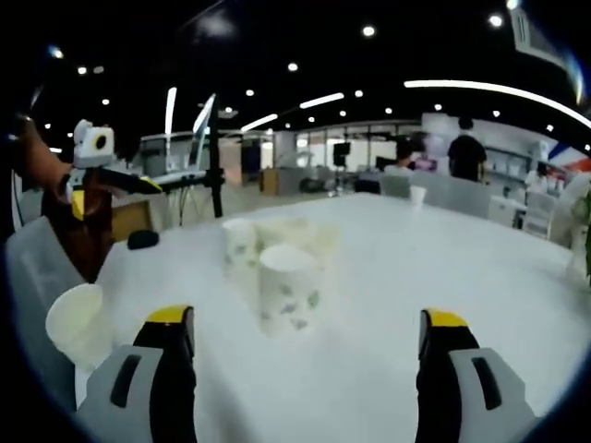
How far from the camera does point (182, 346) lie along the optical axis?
61 mm

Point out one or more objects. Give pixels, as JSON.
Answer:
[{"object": "leaf-printed cup", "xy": [289, 288]}, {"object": "lone cup", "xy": [78, 318]}, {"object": "small cup", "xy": [418, 195]}]

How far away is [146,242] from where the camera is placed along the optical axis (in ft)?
1.163
